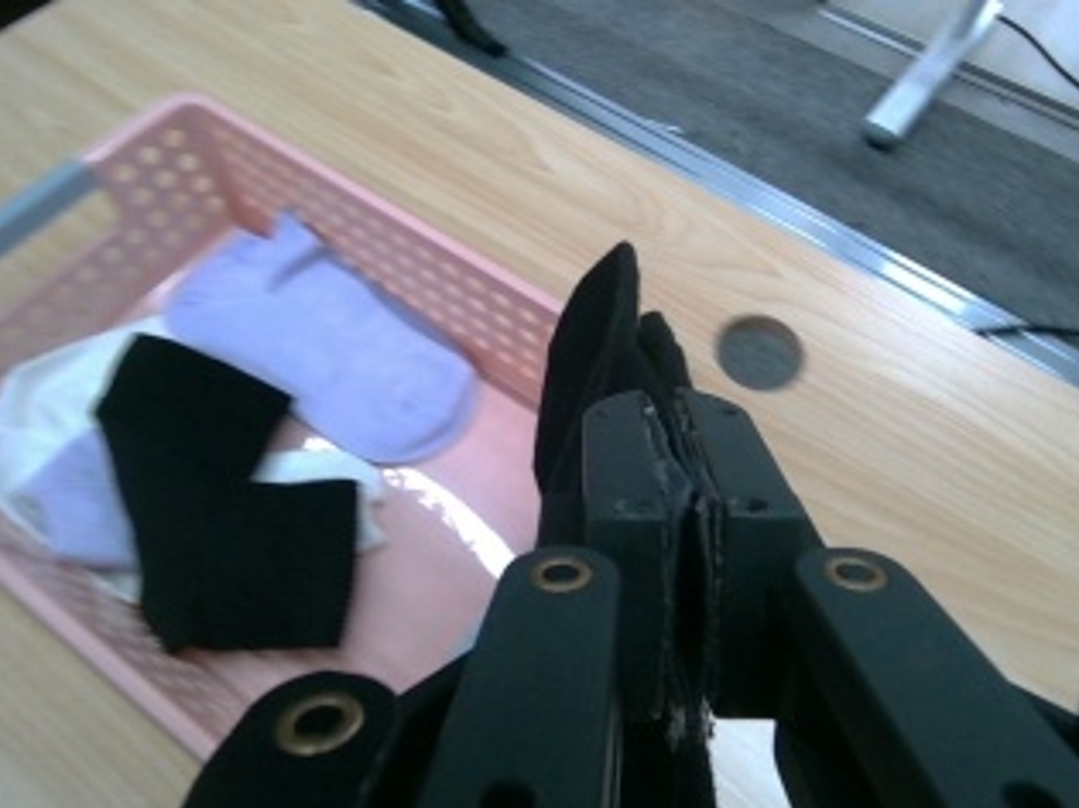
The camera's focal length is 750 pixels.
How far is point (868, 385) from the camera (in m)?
0.404
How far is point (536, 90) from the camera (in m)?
1.360
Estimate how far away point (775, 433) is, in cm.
39.0
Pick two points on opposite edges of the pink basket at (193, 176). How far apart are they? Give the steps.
Real span ≈ 21.0 cm
Opposite edges: (44, 617), (395, 214)
Span in pixels = √((395 - 44)² + (617 - 214)²) = 534 px
